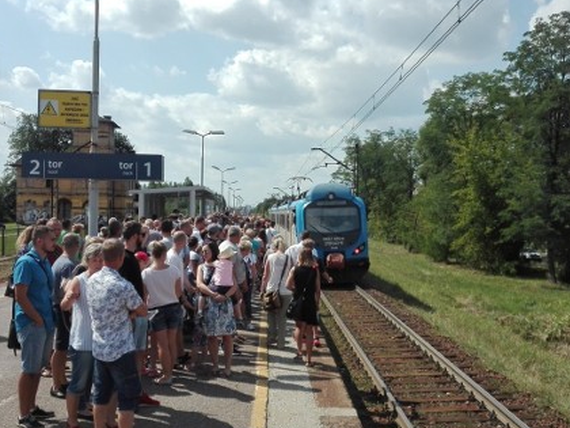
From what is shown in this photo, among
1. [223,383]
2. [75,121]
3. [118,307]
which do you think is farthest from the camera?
[75,121]

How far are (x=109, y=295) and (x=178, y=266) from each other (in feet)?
10.2

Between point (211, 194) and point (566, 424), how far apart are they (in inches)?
1162

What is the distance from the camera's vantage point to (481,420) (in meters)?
8.01

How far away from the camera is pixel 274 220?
36.1m

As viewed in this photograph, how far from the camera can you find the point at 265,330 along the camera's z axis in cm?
1274

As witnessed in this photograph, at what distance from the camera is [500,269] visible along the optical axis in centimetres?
4272

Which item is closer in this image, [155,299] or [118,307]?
[118,307]

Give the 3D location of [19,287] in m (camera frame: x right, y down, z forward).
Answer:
(-2.22, 0.61, 6.19)

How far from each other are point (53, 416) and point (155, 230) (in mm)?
5380

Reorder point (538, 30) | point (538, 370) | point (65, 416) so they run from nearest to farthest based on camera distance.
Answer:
1. point (65, 416)
2. point (538, 370)
3. point (538, 30)

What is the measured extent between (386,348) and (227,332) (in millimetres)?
4416

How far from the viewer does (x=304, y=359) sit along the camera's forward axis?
10159 millimetres

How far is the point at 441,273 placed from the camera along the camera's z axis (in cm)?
3701

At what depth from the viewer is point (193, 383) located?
8.50 metres

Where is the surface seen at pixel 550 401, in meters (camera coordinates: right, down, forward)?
(3.25, 2.29, 8.73)

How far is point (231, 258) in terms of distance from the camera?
9.49 m

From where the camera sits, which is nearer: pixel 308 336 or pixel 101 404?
pixel 101 404

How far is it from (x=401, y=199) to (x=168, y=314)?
2725 inches

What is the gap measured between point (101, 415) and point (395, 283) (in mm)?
21070

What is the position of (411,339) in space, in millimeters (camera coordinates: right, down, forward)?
(2311, 2274, 13111)

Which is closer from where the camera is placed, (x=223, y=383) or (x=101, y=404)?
(x=101, y=404)

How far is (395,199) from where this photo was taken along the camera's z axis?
77.9 meters
